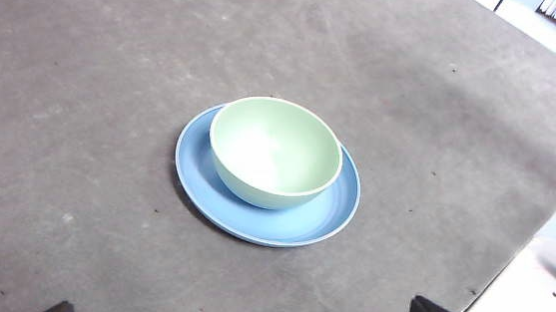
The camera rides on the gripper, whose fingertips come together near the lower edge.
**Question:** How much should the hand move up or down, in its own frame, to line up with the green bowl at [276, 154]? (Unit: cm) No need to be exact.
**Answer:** 6 down

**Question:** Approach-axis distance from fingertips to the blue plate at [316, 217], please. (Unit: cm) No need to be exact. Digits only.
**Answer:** 33

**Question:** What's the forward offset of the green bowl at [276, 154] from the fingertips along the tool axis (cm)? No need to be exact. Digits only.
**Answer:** 40

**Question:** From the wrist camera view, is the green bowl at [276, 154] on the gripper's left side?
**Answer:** No.

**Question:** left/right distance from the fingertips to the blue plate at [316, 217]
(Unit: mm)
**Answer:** 74 to the right

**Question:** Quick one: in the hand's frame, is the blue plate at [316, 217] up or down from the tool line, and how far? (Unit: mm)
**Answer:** 108 down

